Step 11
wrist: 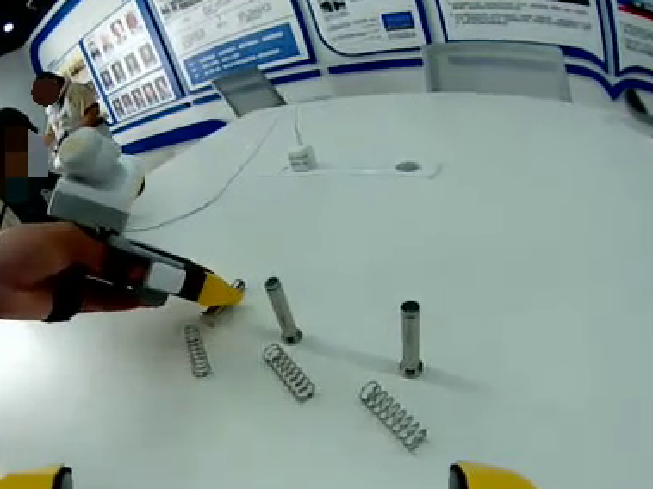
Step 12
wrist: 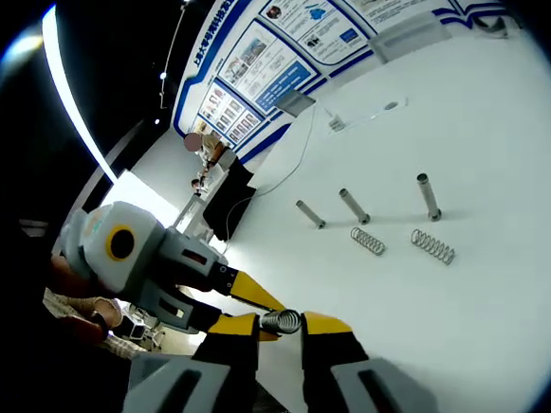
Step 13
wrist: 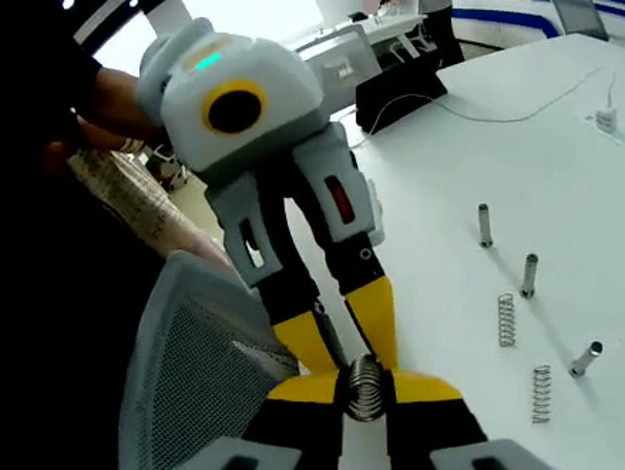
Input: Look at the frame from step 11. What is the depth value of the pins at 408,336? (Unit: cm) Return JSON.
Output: {"answer_cm": 20.9}
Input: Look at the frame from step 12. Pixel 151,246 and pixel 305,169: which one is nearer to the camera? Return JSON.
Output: {"answer": "pixel 151,246"}
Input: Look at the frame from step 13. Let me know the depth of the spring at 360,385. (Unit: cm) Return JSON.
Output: {"answer_cm": 10.7}
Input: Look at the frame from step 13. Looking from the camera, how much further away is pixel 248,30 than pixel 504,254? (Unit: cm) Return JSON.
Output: {"answer_cm": 322.8}
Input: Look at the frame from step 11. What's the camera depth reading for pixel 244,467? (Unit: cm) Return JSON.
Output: {"answer_cm": 18.6}
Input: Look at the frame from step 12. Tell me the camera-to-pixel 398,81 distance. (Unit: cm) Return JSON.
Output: {"answer_cm": 43.3}
